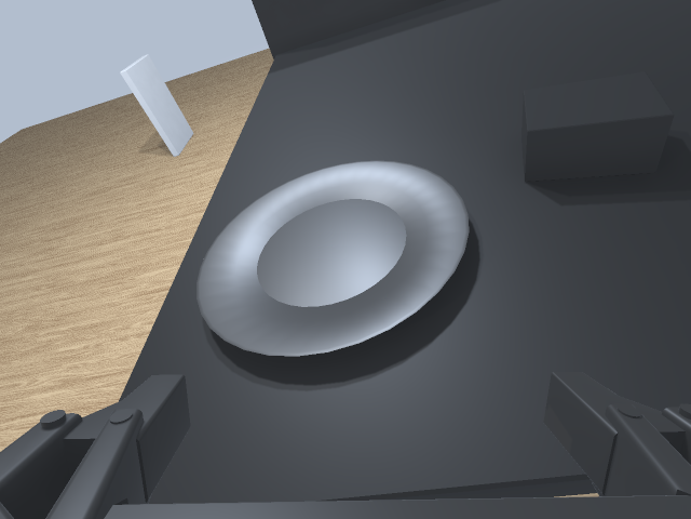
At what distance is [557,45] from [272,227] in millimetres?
529

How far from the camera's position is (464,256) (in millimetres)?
312

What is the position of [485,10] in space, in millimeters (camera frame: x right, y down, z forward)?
(309, -549, 817)

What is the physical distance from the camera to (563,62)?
0.527 m

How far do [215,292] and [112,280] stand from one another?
1.525m

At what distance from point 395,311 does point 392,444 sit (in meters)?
0.088

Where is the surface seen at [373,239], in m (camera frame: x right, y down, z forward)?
(0.026, -0.019, 0.355)

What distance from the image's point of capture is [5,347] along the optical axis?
1452 mm

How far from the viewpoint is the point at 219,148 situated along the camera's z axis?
2374 mm

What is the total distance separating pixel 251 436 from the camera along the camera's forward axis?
0.249 metres

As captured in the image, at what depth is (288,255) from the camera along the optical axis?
1.222 feet

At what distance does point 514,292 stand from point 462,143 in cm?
23.6

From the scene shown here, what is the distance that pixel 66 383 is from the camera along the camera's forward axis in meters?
1.217

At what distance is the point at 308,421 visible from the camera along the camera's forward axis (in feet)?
0.806

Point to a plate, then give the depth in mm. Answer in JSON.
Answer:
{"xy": [333, 258], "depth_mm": 350}

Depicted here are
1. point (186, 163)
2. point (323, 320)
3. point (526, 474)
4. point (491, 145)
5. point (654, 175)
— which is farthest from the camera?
point (186, 163)

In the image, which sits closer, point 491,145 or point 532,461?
point 532,461

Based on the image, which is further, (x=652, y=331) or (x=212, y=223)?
(x=212, y=223)
